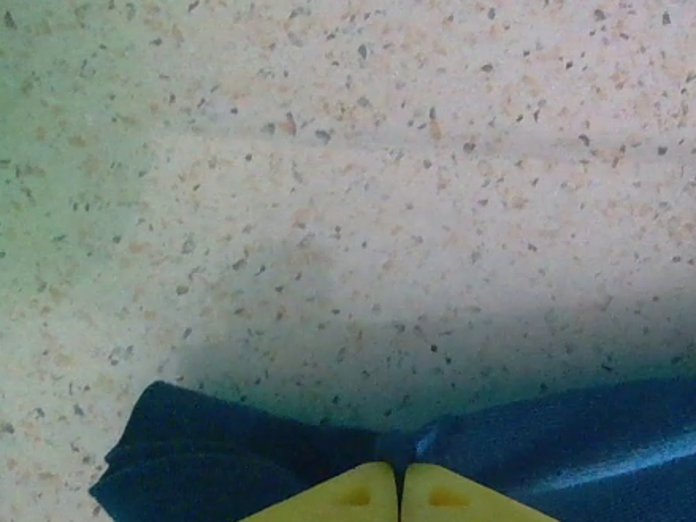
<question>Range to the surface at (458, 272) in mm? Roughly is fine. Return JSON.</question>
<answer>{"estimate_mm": 174}</answer>
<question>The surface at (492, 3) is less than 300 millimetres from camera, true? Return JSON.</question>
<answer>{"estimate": true}</answer>
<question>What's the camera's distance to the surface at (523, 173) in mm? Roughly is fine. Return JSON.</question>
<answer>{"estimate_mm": 176}</answer>
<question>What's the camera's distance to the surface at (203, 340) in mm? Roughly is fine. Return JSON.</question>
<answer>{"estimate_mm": 166}</answer>
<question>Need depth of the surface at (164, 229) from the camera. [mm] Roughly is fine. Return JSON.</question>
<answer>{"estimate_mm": 165}</answer>
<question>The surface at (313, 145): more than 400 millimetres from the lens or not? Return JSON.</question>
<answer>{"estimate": false}</answer>
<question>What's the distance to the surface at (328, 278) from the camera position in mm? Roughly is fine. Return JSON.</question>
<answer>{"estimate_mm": 170}</answer>
